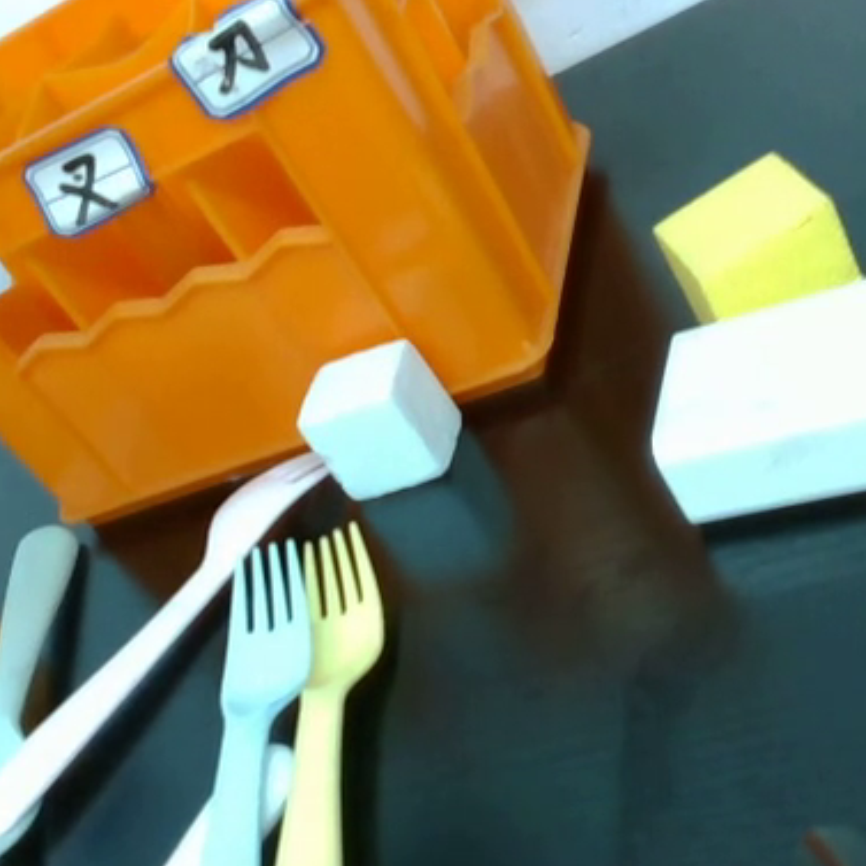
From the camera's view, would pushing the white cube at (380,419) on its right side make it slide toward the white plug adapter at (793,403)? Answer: No.
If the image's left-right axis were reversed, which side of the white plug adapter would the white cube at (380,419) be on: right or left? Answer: Right.
